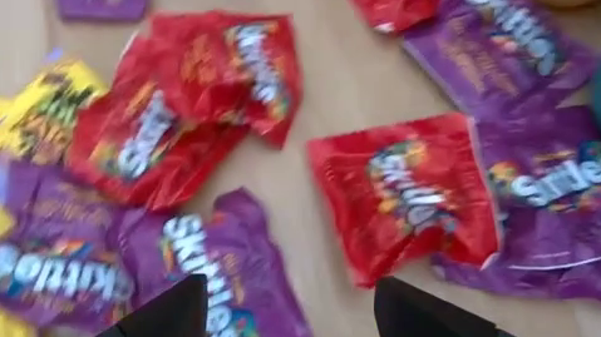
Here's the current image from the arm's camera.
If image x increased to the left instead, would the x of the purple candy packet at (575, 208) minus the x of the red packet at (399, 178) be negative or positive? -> negative
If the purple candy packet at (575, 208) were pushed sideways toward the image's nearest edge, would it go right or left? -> right
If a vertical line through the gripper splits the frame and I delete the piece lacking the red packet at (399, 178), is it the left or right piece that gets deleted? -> left
